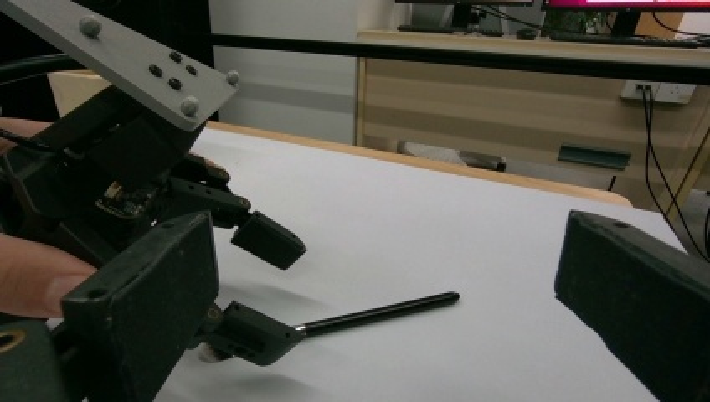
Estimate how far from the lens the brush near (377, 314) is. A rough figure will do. It's roughly 22 cm from the lens.
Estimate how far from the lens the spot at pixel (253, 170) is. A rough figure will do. It's roughly 42 cm from the lens.
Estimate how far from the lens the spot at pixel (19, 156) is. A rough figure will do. It's roughly 13 cm from the lens.
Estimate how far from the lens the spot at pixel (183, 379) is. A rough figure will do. It's roughly 18 cm from the lens.
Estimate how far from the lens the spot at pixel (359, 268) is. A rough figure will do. It's roughly 26 cm from the lens.
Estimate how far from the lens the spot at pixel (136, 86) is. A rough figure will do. It's roughly 11 cm from the lens.
